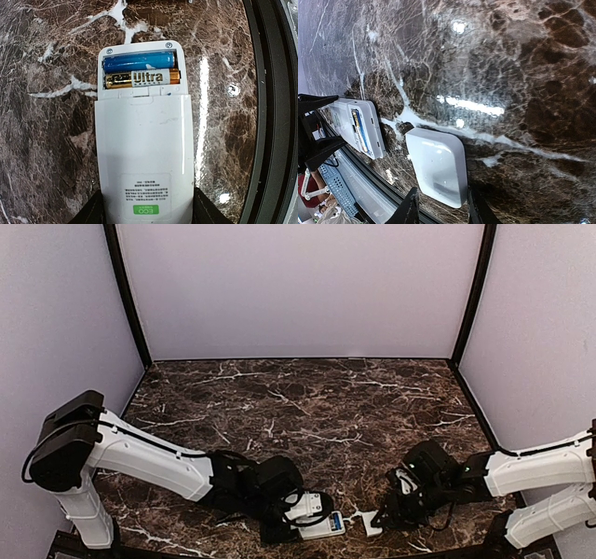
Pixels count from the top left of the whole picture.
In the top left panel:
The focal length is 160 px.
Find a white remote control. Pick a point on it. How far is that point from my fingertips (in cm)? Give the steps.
Where the fingertips would meet: at (149, 197), depth ≈ 9.2 cm
White remote control: at (144, 154), depth ≈ 8.3 cm
Ahead = object depth - fingertip depth = 8.3 - 9.2 = -0.9 cm
Right of the fingertips ≈ -0.3 cm
Down from the fingertips ≈ -3.2 cm
Distance = sqrt(ahead^2 + right^2 + down^2) = sqrt((-0.9)^2 + (-0.3)^2 + (-3.2)^2) = 3.3 cm
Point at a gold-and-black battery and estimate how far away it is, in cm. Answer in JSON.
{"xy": [142, 78], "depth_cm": 8.8}
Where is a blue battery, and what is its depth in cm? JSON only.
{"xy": [140, 61], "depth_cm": 8.9}
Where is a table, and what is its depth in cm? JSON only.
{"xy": [46, 140], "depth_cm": 10.5}
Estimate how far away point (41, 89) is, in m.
0.108
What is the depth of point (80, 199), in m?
0.100
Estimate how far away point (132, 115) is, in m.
0.085
